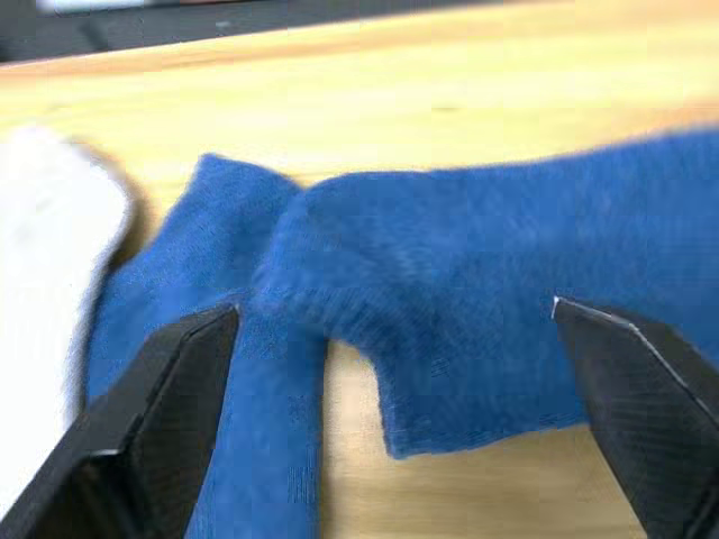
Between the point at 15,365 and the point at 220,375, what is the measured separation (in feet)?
0.413

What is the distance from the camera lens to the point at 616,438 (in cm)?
8.0

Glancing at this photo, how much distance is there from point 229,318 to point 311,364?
55 millimetres

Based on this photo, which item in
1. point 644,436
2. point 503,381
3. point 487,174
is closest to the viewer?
point 644,436

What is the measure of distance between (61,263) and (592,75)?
21.1cm

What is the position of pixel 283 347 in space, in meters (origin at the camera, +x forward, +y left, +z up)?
(0.144, 0.026, -0.026)

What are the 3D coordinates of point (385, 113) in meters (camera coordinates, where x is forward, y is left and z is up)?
(0.165, -0.009, 0.057)

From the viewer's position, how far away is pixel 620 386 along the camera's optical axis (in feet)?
0.261

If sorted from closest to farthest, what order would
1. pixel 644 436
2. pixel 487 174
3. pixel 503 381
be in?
pixel 644 436 → pixel 503 381 → pixel 487 174

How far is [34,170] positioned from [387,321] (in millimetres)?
169

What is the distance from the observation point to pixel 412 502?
130mm

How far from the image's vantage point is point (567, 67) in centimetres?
15.8

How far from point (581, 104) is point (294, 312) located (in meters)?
0.123

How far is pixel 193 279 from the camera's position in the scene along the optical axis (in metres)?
0.156

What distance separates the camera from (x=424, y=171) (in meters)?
0.154

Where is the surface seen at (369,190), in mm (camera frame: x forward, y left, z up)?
(151, -2, 26)

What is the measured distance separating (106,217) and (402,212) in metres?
0.117

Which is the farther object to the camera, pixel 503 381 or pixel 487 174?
pixel 487 174

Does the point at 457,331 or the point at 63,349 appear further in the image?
the point at 63,349

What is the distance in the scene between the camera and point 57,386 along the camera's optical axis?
15.7cm

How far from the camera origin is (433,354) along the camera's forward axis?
0.421 feet

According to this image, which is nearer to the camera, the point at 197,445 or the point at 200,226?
the point at 197,445

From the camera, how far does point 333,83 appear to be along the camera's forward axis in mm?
173
